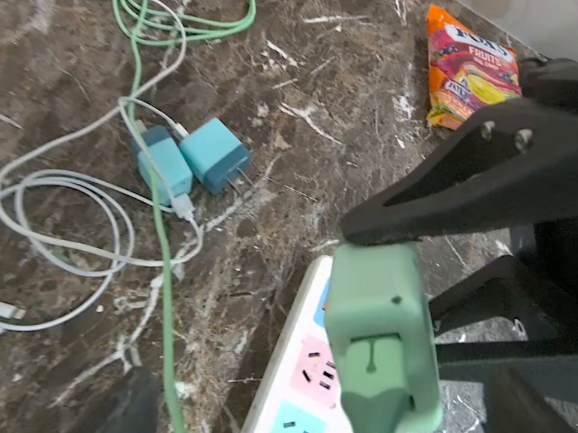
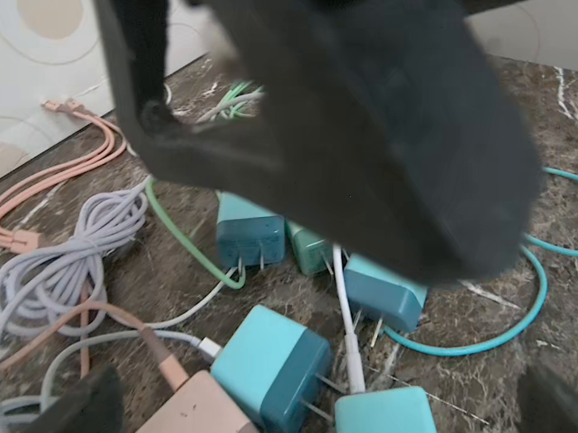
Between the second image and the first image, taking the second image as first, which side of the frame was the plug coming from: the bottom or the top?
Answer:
the bottom
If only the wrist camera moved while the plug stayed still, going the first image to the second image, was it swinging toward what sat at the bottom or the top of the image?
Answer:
the top
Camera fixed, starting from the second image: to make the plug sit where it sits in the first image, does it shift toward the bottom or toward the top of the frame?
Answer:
toward the top
